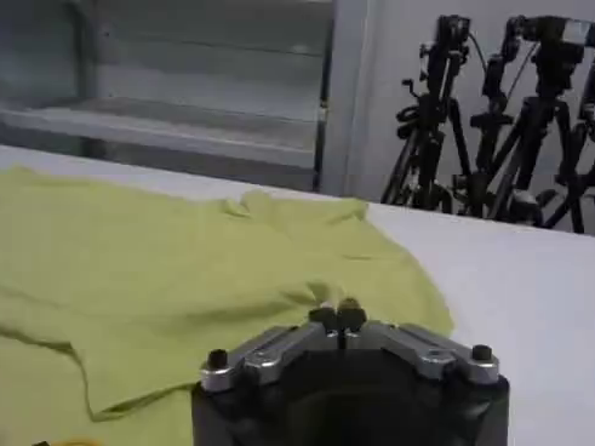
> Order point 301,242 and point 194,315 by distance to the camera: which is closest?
It's point 194,315.
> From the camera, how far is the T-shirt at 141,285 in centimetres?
Approximately 30.9cm.
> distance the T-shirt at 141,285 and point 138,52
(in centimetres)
Around 129.9cm.
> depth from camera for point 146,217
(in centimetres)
I'd estimate 42.0cm.
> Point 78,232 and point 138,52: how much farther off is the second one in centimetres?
Estimated 99.7cm.
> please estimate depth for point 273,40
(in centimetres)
Estimated at 125.4cm.
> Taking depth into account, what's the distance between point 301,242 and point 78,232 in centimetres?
That's roughly 20.5cm.
